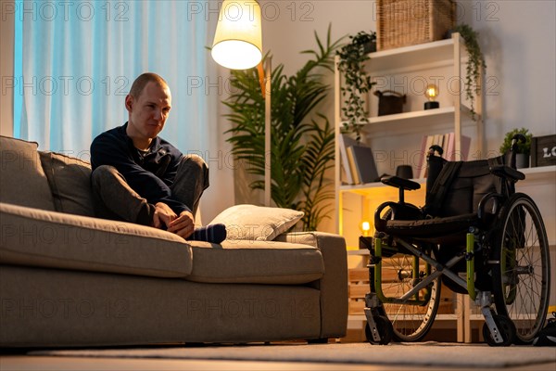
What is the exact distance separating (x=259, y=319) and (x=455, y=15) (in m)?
2.46

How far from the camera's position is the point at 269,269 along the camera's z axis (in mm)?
2785

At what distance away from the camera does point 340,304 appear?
10.3 ft

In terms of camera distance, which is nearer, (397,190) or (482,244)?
(482,244)

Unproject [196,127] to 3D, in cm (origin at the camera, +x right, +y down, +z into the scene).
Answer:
(-48, -34, 460)

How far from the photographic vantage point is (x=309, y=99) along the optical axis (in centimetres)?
483

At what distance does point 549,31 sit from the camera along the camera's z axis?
13.8 feet

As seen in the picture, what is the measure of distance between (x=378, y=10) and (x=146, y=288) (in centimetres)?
252

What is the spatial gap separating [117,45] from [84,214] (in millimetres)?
1576

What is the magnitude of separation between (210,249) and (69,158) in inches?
30.2

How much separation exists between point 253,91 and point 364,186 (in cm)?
97

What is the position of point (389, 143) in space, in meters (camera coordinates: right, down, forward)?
(0.65, -0.25, 4.60)

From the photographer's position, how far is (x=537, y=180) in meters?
4.10

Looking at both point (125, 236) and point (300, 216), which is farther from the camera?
point (300, 216)

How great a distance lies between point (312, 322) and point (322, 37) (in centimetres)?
246

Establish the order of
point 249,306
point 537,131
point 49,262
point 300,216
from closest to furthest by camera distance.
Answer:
point 49,262 < point 249,306 < point 300,216 < point 537,131

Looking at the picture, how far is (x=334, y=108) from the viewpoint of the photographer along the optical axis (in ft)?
15.5

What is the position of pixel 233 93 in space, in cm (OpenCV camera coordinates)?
(-28, -58, 497)

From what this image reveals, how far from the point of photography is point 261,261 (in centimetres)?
277

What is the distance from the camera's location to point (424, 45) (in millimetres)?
4219

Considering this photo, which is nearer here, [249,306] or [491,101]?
[249,306]

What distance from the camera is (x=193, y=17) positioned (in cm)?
470

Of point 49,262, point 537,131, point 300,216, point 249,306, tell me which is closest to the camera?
point 49,262
